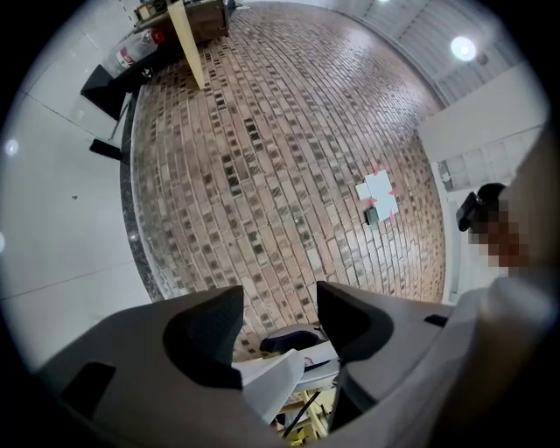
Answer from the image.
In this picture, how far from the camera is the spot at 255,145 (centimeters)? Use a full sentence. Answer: From where the picture was taken, the spot at 255,145 is about 62.2 centimeters away.
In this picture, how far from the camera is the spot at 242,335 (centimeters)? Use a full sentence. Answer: From where the picture was taken, the spot at 242,335 is about 59.9 centimeters away.
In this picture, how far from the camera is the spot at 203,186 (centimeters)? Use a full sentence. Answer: From where the picture was taken, the spot at 203,186 is about 59.0 centimeters away.
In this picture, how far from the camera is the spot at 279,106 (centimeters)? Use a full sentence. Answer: From where the picture was taken, the spot at 279,106 is about 64.2 centimeters away.
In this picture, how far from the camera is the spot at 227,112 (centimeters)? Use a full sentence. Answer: From where the picture was taken, the spot at 227,112 is about 60.6 centimeters away.
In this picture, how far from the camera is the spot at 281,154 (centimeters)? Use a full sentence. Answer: From where the picture was taken, the spot at 281,154 is about 63.8 centimeters away.
